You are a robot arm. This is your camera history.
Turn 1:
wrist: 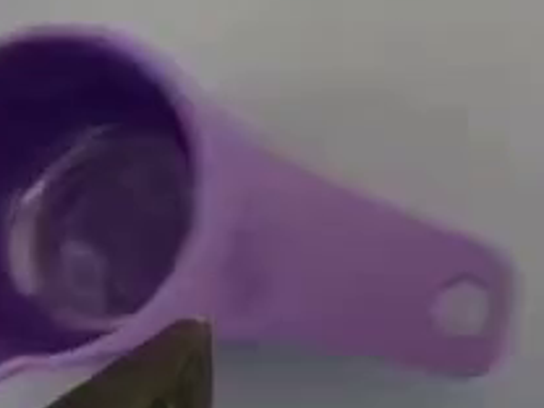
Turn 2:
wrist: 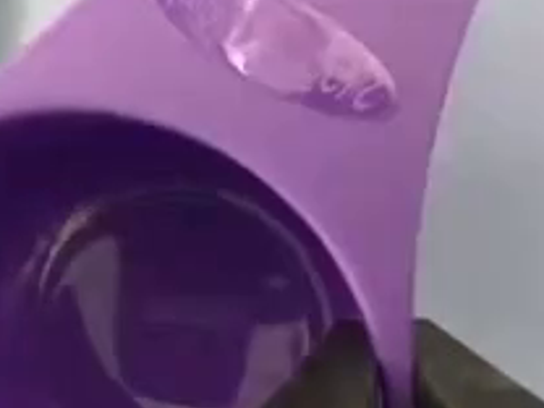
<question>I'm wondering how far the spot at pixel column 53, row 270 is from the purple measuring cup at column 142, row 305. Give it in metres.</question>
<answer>It's about 0.015m.</answer>
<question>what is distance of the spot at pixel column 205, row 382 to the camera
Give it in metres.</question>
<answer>Roughly 0.133m from the viewpoint.</answer>
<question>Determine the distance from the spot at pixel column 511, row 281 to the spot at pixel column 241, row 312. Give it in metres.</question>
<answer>That's roughly 0.052m.</answer>
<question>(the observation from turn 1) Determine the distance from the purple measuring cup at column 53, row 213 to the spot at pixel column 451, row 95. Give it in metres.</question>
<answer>Just about 0.103m.</answer>
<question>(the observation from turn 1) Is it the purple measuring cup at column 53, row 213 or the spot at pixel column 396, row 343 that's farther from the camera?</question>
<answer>I think the purple measuring cup at column 53, row 213.</answer>
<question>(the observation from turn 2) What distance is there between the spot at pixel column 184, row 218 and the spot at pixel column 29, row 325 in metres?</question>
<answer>I get 0.029m.</answer>
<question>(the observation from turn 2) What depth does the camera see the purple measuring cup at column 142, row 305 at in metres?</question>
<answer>Estimated at 0.133m.</answer>
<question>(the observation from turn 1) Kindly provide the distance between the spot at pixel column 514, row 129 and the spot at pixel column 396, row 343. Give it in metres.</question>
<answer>I get 0.068m.</answer>
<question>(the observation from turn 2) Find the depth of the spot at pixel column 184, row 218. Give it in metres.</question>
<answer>It's 0.131m away.</answer>
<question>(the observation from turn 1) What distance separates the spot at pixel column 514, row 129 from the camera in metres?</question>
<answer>Approximately 0.205m.</answer>
